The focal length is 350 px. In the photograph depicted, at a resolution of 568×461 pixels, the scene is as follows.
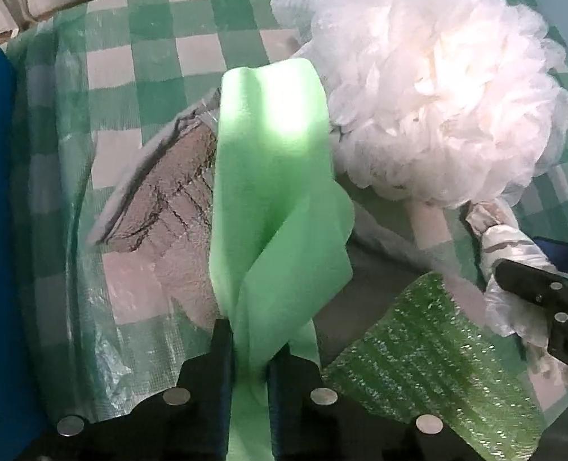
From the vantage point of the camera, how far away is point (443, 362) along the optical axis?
12.5cm

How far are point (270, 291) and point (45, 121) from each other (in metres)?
0.169

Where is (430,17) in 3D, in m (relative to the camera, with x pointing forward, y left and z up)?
(0.120, -0.066, 0.091)

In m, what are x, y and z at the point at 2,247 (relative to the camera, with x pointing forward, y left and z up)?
(0.137, 0.146, -0.008)

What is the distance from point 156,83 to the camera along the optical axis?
187mm

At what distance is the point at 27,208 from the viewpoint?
0.150 m

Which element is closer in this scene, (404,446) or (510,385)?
(404,446)

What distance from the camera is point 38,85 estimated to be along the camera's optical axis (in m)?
0.163

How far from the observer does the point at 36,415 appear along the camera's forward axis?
0.407 feet

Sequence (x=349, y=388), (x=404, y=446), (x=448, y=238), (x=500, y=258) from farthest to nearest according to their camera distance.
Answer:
(x=448, y=238), (x=500, y=258), (x=349, y=388), (x=404, y=446)

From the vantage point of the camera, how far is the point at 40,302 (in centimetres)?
14.1

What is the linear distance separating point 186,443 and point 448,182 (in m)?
0.156

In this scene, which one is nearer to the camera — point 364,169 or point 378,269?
point 378,269

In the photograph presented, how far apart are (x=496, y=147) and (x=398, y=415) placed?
0.408ft

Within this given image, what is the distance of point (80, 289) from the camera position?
14.4 cm

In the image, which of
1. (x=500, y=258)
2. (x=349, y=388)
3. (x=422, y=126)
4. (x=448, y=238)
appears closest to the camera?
(x=349, y=388)

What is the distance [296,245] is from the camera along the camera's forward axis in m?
0.097

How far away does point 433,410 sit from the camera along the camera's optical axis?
119mm

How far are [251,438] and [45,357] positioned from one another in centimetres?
11.2

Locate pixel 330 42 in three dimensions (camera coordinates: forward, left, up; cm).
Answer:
(15.6, -2.6, 9.5)

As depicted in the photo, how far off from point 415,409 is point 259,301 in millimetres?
82

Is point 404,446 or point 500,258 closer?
point 404,446

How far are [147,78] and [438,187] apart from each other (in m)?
0.177
